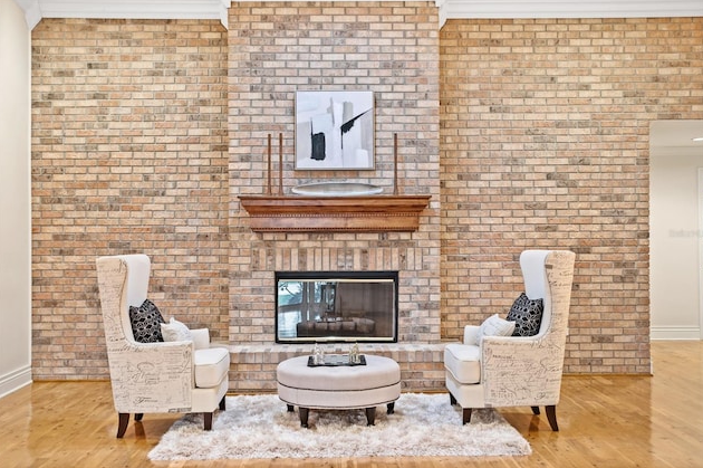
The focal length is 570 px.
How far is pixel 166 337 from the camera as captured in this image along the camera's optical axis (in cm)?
367

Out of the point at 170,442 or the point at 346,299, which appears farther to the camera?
the point at 346,299

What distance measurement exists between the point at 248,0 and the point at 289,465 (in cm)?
385

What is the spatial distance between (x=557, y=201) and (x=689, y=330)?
3298 millimetres

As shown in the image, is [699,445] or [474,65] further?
[474,65]

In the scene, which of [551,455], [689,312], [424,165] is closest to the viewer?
[551,455]

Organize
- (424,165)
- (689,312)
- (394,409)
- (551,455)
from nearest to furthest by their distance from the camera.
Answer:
(551,455) < (394,409) < (424,165) < (689,312)

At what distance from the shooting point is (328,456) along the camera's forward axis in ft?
10.4

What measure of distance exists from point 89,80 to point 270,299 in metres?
2.65

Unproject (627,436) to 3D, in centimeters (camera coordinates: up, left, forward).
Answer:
(-127, -173, 356)

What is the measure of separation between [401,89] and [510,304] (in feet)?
7.28

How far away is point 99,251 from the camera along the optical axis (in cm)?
525

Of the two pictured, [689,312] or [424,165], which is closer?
[424,165]

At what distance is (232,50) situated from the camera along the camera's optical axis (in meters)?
4.99

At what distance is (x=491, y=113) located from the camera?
17.6ft

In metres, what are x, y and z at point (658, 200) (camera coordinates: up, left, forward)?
(0.43, -3.91, 7.22)

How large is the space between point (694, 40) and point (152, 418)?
5766mm

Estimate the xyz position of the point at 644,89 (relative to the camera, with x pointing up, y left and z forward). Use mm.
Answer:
(1362, -2771, 5366)

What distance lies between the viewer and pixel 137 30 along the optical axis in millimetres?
5291

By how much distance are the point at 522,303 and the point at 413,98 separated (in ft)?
6.87

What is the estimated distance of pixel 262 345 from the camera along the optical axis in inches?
192

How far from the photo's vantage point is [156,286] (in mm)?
5262

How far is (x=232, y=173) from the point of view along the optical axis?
4.98 m
